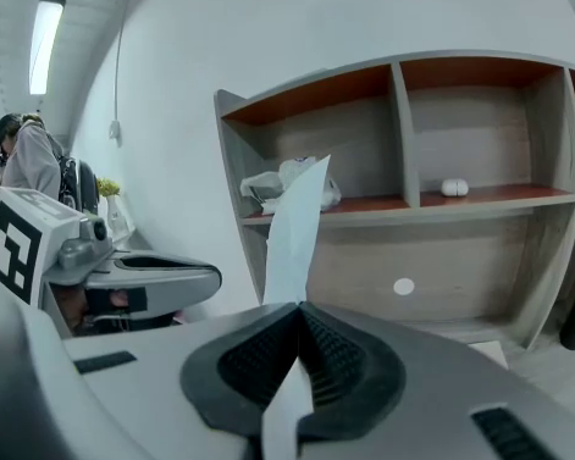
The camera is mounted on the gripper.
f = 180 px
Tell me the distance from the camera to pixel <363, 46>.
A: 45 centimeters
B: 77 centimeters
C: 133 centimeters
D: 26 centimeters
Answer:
D
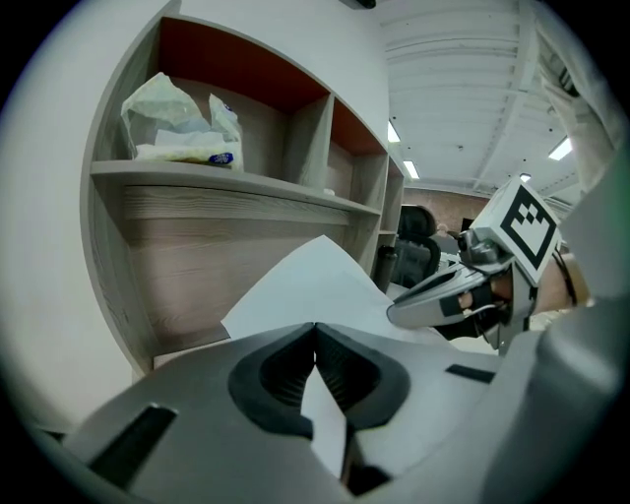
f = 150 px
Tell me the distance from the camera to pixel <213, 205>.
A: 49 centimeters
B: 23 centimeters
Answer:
B
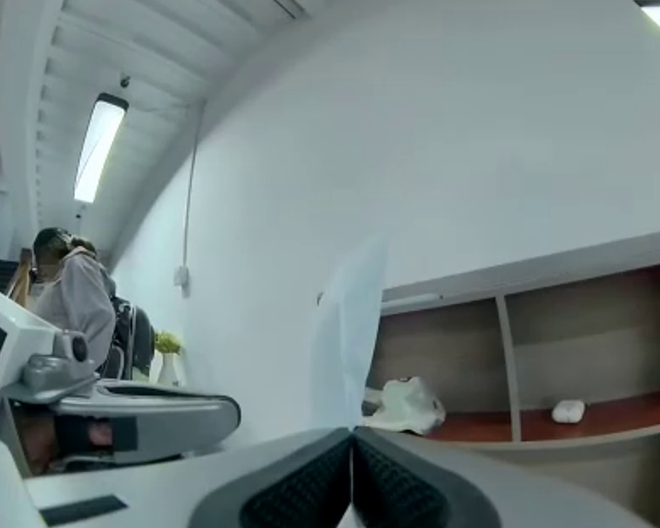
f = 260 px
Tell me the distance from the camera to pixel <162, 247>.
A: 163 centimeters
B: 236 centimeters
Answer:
A
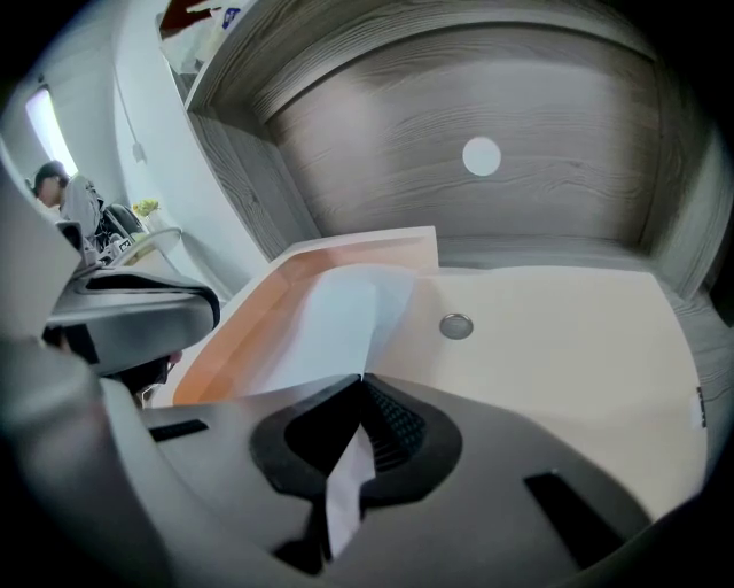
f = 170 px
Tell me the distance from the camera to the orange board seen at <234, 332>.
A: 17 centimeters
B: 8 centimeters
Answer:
A
